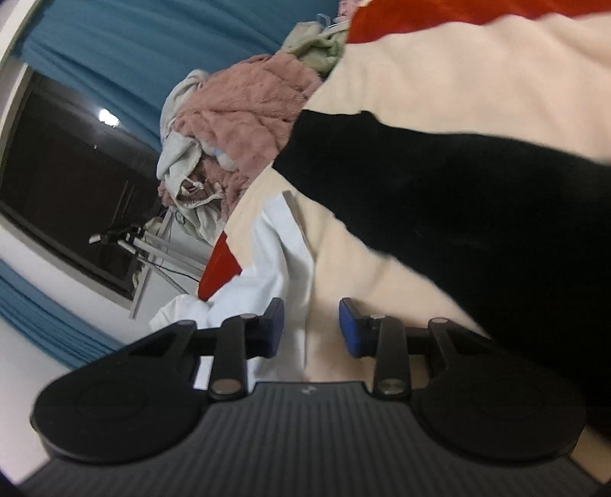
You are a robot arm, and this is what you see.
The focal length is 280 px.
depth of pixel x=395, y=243 13.3 centimeters.
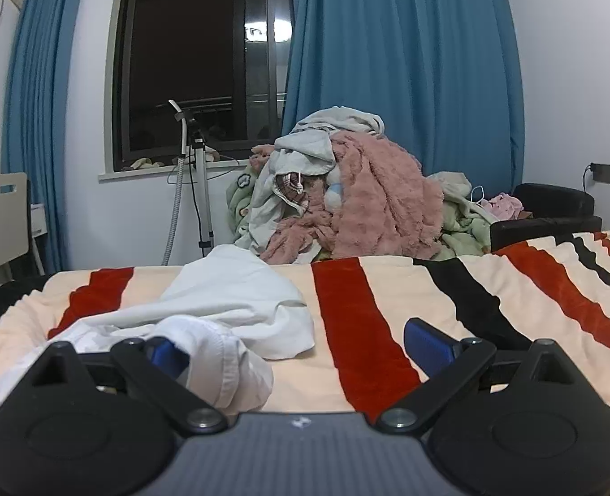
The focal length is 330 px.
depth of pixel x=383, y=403 29.1 centimeters.
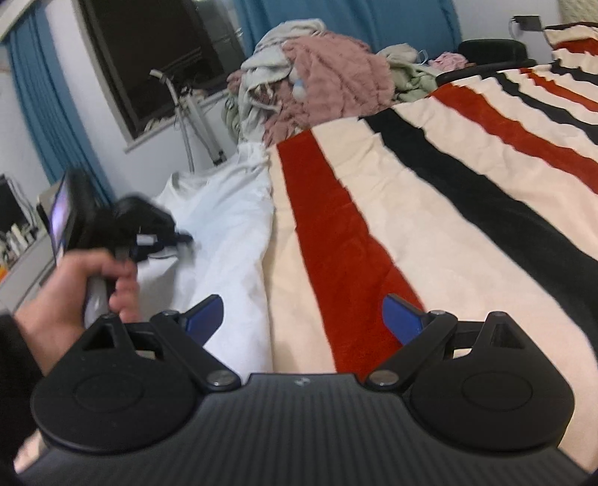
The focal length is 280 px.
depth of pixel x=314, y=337 22.2 centimeters.
